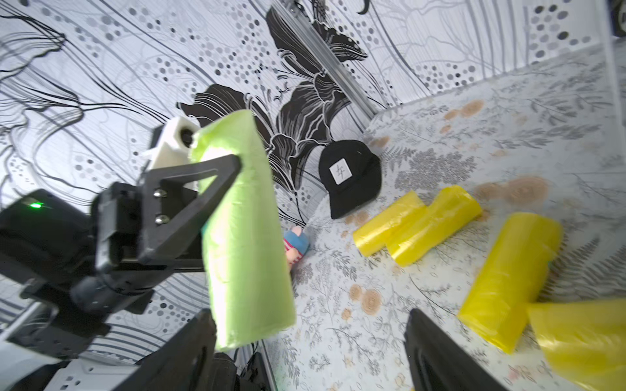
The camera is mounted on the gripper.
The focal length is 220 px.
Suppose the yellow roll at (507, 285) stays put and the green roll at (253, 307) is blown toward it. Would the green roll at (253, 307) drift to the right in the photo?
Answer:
yes
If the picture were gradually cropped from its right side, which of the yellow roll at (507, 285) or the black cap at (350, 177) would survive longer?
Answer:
the black cap
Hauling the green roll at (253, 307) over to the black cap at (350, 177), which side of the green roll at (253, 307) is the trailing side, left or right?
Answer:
left
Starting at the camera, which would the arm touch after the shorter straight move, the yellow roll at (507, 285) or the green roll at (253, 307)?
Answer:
the green roll
